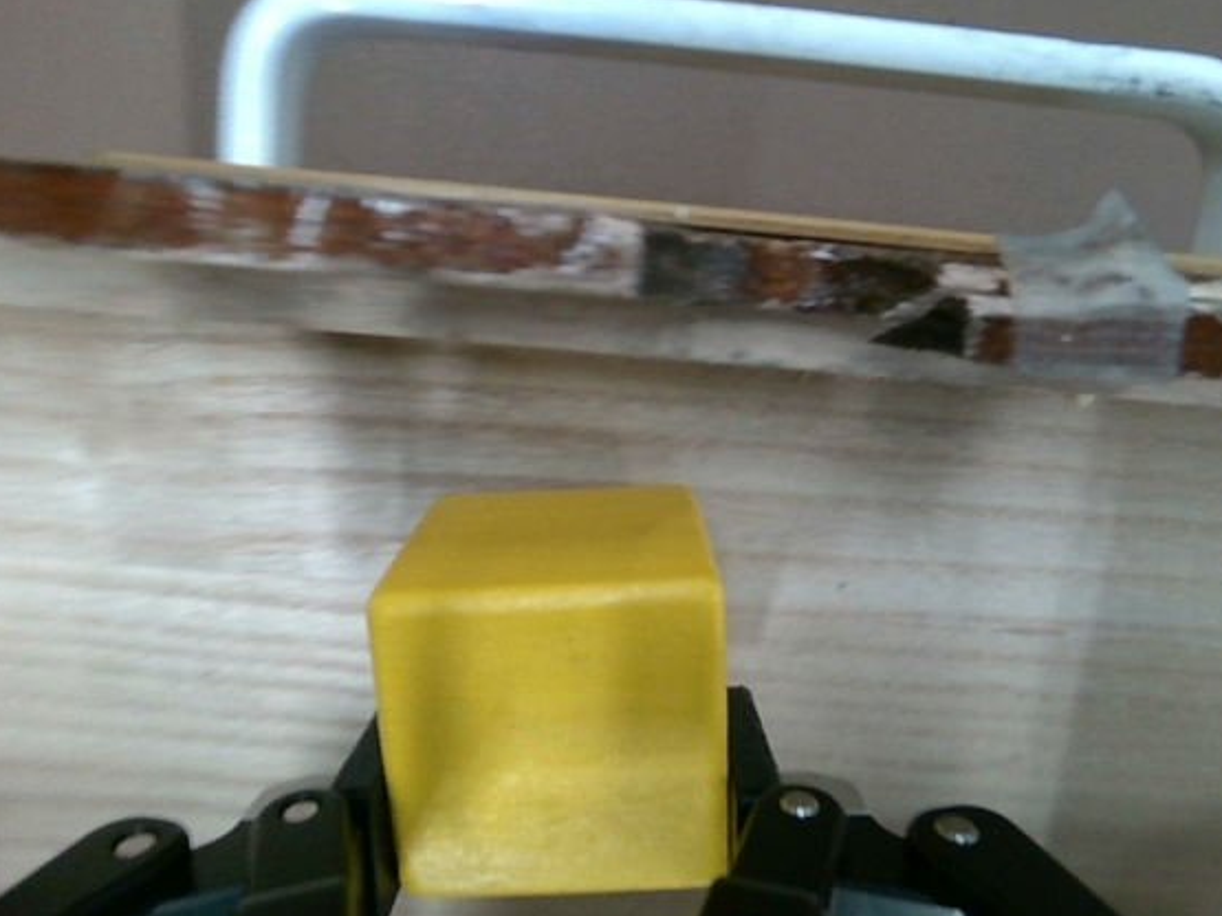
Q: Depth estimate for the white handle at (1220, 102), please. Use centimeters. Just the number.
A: 13.0
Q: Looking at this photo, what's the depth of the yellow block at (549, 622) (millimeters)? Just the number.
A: 115
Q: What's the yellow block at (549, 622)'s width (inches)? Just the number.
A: 1.9
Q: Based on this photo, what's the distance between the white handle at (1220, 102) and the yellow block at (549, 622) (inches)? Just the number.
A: 5.0
